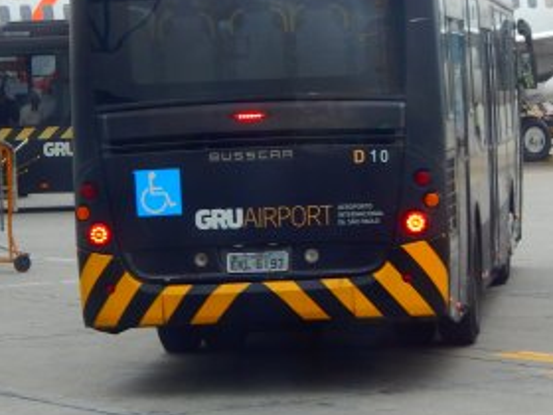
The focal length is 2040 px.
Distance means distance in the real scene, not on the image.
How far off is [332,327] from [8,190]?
25.7ft

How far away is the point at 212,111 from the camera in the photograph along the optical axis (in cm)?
1341

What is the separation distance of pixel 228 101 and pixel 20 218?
19.0m

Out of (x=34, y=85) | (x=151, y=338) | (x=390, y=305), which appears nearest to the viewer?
(x=390, y=305)

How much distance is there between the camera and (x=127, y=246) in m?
13.6

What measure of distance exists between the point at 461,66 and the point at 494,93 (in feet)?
9.94

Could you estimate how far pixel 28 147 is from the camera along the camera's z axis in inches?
1286

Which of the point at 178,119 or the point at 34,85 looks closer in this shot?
the point at 178,119

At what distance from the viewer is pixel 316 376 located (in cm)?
1440

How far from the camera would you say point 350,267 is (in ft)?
44.1

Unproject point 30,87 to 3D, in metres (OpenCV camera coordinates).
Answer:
(-3.94, -1.92, 33.06)

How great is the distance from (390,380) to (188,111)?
2.33 metres

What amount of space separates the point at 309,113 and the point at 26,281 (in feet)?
30.6

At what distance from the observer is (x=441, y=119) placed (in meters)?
13.4

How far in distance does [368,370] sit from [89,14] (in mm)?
3214

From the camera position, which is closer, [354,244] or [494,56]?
[354,244]

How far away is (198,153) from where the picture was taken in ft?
44.2

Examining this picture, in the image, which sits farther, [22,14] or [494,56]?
[22,14]

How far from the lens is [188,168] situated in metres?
13.5

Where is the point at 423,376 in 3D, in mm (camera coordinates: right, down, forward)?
(1015, 1165, 14069)

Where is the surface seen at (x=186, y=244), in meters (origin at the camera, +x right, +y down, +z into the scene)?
(-0.59, 0.24, 13.50)

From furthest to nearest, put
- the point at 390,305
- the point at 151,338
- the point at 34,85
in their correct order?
the point at 34,85, the point at 151,338, the point at 390,305

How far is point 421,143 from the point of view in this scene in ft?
43.8
